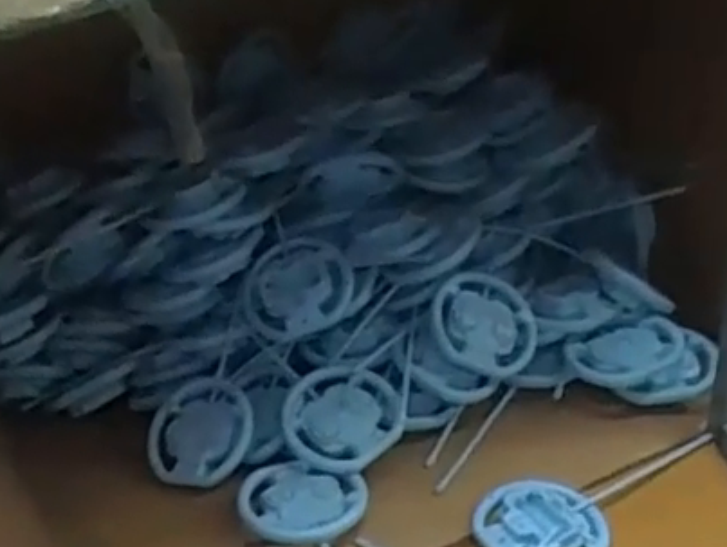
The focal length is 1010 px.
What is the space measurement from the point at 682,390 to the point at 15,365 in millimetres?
639

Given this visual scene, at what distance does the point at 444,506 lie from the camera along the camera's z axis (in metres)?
0.83

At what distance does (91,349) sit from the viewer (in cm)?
100.7

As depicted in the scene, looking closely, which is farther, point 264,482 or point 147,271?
point 147,271

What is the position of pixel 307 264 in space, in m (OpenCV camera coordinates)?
(-0.052, -0.008, 0.926)

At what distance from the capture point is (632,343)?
916 mm

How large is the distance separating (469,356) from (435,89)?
0.33m

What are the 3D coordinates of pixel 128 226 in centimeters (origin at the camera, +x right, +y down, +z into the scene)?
(-21.8, -4.4, 93.1)

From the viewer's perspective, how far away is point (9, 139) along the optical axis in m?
1.02

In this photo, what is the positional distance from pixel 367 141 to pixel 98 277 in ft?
1.00

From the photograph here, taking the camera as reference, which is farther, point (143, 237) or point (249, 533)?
point (143, 237)

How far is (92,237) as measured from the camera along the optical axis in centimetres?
92.9

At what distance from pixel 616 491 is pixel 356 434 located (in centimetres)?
22.0

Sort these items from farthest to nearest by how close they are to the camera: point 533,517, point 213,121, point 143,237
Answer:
point 213,121
point 143,237
point 533,517

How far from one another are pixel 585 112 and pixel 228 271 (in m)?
0.39

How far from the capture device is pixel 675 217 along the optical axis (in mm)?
983

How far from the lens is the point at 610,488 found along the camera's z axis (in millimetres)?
835

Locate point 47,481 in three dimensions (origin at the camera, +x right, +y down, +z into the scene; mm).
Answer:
(-288, 189, 901)

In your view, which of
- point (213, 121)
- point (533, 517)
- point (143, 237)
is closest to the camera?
point (533, 517)

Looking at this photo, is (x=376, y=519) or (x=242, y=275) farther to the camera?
(x=242, y=275)

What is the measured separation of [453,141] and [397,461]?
35.3 cm

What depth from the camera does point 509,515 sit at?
2.586 ft

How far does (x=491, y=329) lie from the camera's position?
91.6cm
